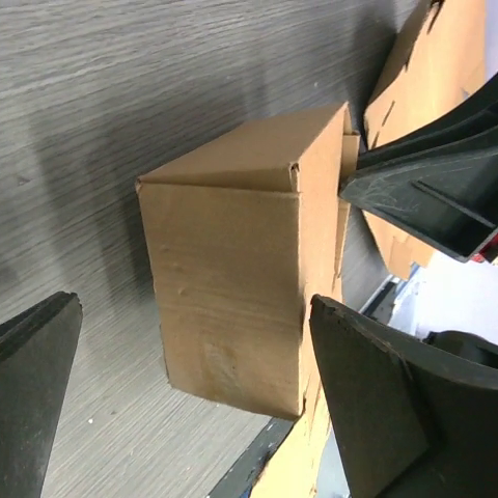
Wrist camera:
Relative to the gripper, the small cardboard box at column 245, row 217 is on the right.
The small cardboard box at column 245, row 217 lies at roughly five inches from the camera.
